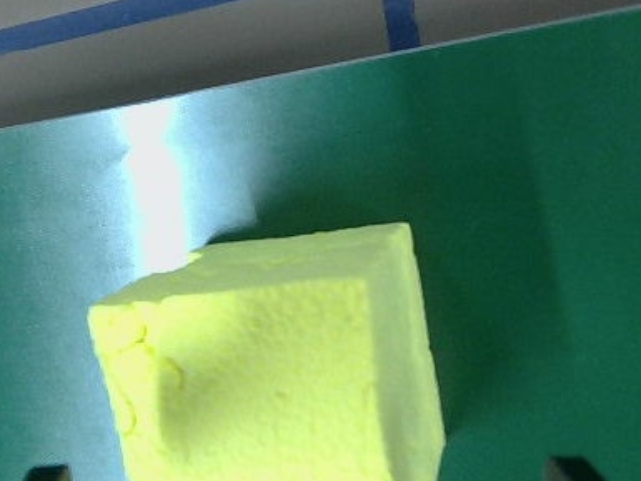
Query: Judging by depth only, is the spot at pixel (x=458, y=445) nearer to the viewer than the spot at pixel (x=327, y=423)? Reply YES or NO.
Result: NO
Query: The spot at pixel (x=460, y=405) is how far from the camera, in centimeters?
Result: 20.2 cm
Query: How far is the spot at pixel (x=536, y=456) from me, looking through this camera, in centimeters?
Result: 19.9 cm
Query: Estimate the camera's range to the spot at pixel (x=422, y=163). (in centimeters)
Result: 19.5 cm
Query: 30 cm — is the spot at pixel (x=448, y=220) closer than that to the camera? Reply YES or NO.
Result: YES
